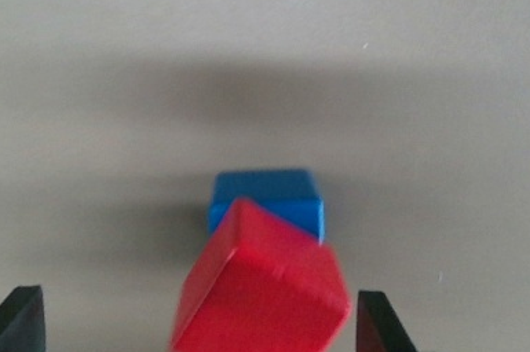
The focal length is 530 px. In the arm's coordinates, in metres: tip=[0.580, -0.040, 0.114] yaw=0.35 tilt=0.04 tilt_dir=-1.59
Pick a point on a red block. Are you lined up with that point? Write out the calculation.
Red block: pixel (263, 304)
Going straight down, the gripper lands at: (209, 272)
Error right in the picture ~ 0.019 m
Error up in the picture ~ -0.009 m
Picture right, in the arm's axes = (cos(yaw), sin(yaw)) = (cos(0.35), sin(0.35)) = (0.939, 0.343)
Picture up, in the arm's axes = (-sin(yaw), cos(yaw)) = (-0.343, 0.939)
Move = error right * picture right + error up * picture up = 0.019 * (0.939, 0.343) + (-0.009) * (-0.343, 0.939) = (0.021, -0.002) m
Goal = tip + move = (0.580, -0.040) + (0.021, -0.002) = (0.601, -0.042) m
Distance to move = sqrt(0.021**2 + (-0.002)**2) = 0.021 m
Lined up (within 0.02 m)? 0.021 >= 0.02, so no
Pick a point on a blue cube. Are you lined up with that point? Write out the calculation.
Blue cube: pixel (267, 195)
Going straight down, the gripper lands at: (209, 272)
Error right in the picture ~ 0.023 m
Error up in the picture ~ 0.009 m
Picture right, in the arm's axes = (cos(yaw), sin(yaw)) = (cos(0.35), sin(0.35)) = (0.939, 0.343)
Picture up, in the arm's axes = (-sin(yaw), cos(yaw)) = (-0.343, 0.939)
Move = error right * picture right + error up * picture up = 0.023 * (0.939, 0.343) + 0.009 * (-0.343, 0.939) = (0.019, 0.016) m
Goal = tip + move = (0.580, -0.040) + (0.019, 0.016) = (0.599, -0.024) m
Distance to move = sqrt(0.019**2 + 0.016**2) = 0.025 m
Lined up (within 0.02 m)? 0.025 >= 0.02, so no
